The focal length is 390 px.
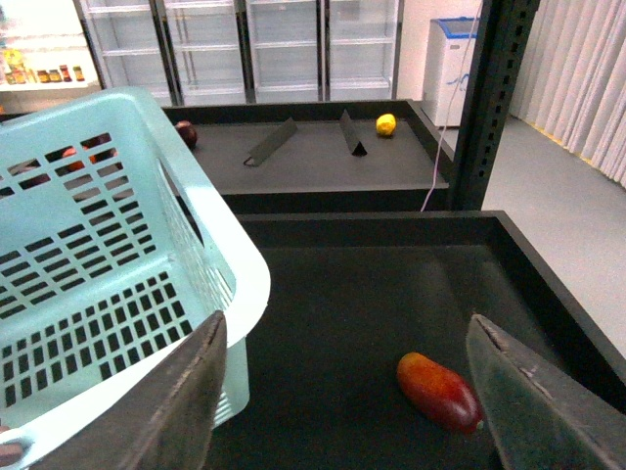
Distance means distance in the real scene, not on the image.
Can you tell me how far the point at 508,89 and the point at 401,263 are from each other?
0.359m

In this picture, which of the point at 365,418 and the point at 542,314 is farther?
the point at 542,314

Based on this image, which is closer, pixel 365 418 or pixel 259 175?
pixel 365 418

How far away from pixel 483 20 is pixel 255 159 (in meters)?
0.700

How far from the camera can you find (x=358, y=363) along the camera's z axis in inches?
22.18

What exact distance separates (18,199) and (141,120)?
0.131m

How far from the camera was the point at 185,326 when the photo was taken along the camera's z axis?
1.263 ft

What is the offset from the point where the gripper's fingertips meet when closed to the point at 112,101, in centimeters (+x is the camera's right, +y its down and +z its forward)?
(-17.9, -14.1, 23.0)

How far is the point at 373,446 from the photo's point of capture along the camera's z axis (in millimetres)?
460

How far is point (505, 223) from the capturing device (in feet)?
2.463

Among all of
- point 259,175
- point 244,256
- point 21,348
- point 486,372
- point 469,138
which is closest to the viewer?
point 486,372

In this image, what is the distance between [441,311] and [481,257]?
0.609ft

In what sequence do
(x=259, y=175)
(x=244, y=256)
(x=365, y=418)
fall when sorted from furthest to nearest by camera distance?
(x=259, y=175)
(x=365, y=418)
(x=244, y=256)

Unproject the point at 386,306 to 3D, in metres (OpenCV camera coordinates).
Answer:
(0.126, 0.115, 0.667)

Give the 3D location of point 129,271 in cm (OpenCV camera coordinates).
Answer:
(-20.2, 3.5, 42.7)

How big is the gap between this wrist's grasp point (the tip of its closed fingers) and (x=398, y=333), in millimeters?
544

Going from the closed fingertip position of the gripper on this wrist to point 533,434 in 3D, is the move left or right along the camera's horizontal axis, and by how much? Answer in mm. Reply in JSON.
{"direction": "right", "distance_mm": 34}

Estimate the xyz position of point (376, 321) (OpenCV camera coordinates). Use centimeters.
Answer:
(10.3, 13.4, 63.7)

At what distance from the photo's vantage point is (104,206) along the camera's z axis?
373 millimetres

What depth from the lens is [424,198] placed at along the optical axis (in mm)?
873

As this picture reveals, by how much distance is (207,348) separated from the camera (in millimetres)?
82

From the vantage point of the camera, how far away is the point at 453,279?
28.38 inches

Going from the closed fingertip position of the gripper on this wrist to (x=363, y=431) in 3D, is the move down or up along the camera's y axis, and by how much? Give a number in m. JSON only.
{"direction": "down", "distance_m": 0.213}

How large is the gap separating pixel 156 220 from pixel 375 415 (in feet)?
1.163

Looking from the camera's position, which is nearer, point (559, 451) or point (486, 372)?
point (559, 451)

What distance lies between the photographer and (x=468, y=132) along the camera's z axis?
0.745 meters

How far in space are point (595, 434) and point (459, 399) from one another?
0.442m
